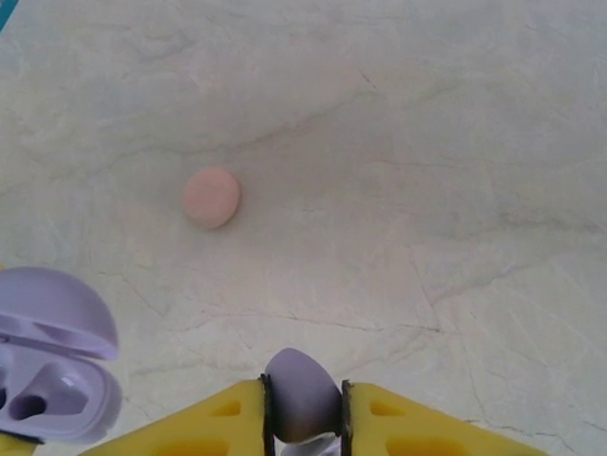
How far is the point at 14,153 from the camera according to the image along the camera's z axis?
0.524 m

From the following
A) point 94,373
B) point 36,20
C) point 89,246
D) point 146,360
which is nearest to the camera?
point 94,373

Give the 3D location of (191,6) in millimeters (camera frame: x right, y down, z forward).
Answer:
(-114, -225, 495)

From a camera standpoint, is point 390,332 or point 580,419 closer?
point 580,419

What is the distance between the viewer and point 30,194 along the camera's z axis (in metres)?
0.491

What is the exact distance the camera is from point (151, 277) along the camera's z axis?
0.400m

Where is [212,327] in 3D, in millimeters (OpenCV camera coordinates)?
(-68, 74, 364)

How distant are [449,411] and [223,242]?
0.202 meters

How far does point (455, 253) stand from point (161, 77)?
12.95 inches

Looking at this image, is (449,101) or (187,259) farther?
(187,259)

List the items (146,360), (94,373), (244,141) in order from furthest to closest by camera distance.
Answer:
(244,141) → (146,360) → (94,373)

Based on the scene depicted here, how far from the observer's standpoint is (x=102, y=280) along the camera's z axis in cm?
41.8

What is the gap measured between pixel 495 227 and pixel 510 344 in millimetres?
73

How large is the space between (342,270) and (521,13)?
22.9cm

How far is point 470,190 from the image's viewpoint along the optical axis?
12.82 inches

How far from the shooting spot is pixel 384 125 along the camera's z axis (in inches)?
14.41

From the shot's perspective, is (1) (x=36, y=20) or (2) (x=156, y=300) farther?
(1) (x=36, y=20)

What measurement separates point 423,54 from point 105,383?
33.4 cm

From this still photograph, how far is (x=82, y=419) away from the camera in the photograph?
0.404 feet

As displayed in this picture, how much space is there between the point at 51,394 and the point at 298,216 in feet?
0.831

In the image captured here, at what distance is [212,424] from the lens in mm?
73

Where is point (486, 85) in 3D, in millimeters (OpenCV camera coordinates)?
(130, -101, 346)

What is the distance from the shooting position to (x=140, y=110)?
47.1cm
